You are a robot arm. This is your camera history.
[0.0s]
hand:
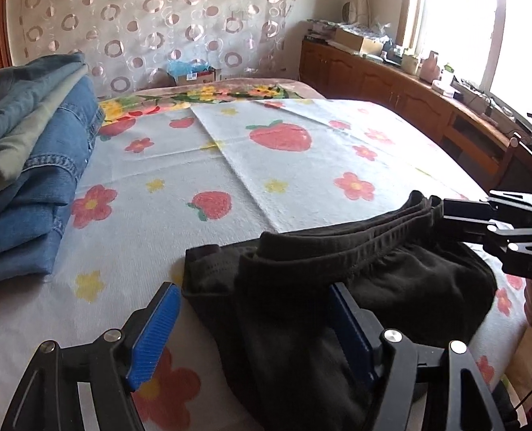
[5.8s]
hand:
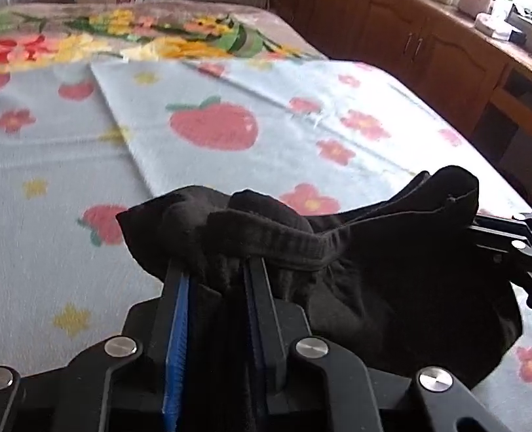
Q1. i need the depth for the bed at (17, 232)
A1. 21.7 cm

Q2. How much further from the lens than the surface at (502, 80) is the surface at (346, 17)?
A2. 56.4 cm

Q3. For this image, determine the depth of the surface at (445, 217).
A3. 17.3 cm

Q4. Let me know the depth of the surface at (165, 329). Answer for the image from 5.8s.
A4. 8.3 cm

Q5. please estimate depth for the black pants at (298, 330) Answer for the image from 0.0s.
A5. 10.8 cm

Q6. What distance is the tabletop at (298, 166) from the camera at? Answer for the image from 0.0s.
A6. 25.9 cm

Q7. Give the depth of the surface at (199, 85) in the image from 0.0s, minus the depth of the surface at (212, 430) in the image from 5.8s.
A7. 118.9 cm

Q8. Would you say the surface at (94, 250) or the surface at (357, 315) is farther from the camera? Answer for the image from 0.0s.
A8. The surface at (94, 250)

